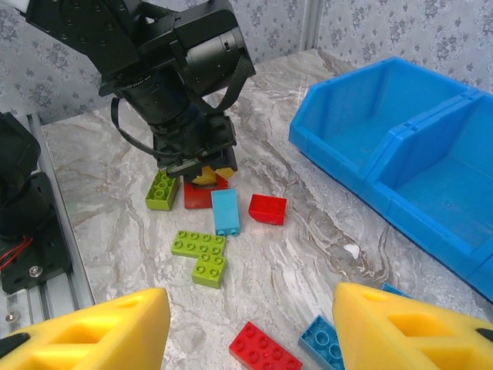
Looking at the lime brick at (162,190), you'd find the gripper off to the right in this shot.
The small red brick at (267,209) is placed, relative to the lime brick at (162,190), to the right in this shot.
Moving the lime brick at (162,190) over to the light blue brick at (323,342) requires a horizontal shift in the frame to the right.
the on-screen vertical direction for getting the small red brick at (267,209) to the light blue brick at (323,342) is down
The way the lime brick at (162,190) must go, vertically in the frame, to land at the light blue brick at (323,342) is down.
